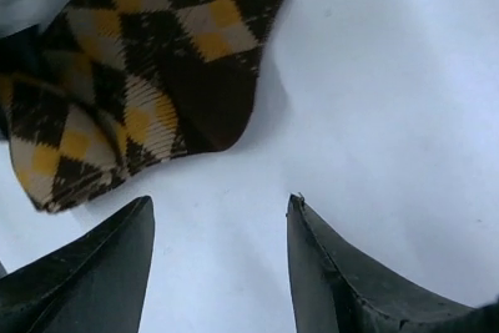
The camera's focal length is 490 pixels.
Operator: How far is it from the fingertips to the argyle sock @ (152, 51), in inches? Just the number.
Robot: 3.7
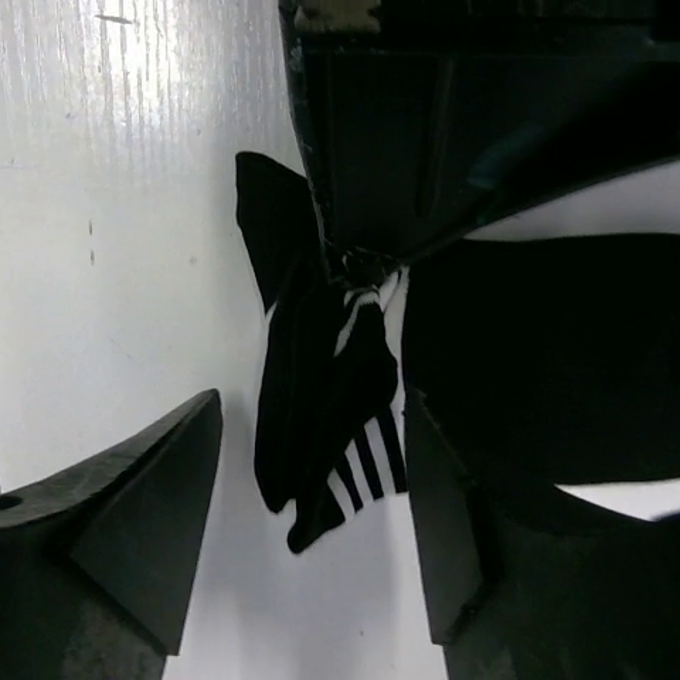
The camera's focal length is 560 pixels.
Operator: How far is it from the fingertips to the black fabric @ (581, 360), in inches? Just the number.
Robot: 3.2
